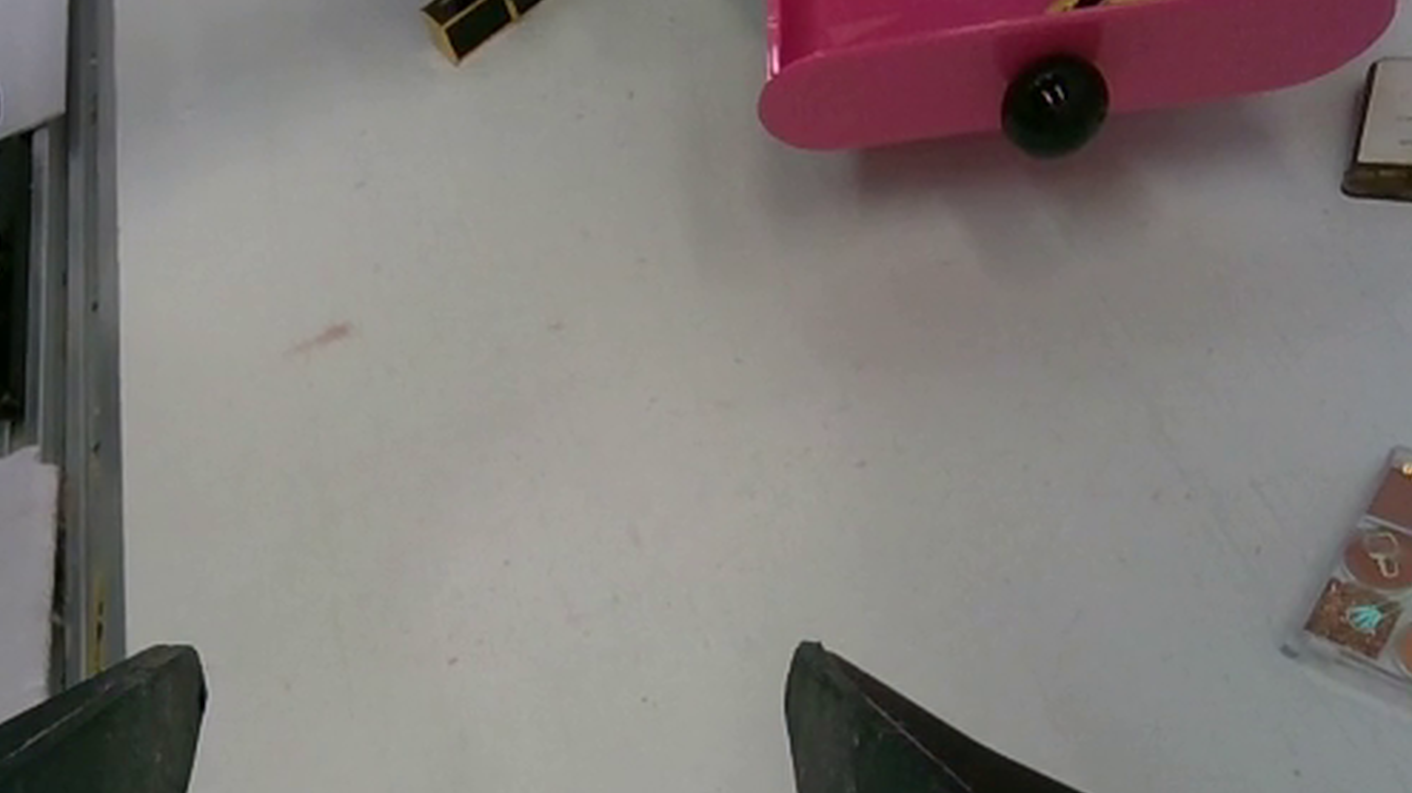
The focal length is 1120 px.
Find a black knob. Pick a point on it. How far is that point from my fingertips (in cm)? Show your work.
Where the fingertips would meet: pixel (492, 677), depth ~ 14.9 cm
Black knob: pixel (1056, 106), depth ~ 33.6 cm
Ahead = object depth - fingertip depth = 33.6 - 14.9 = 18.7 cm
Right of the fingertips ~ 16.3 cm
Down from the fingertips ~ -15.2 cm
Straight-line distance = sqrt(ahead**2 + right**2 + down**2) = sqrt(18.7**2 + 16.3**2 + (-15.2)**2) = 29.1 cm
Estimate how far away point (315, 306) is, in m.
0.503
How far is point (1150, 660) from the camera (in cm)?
32.8
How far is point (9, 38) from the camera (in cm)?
68.8
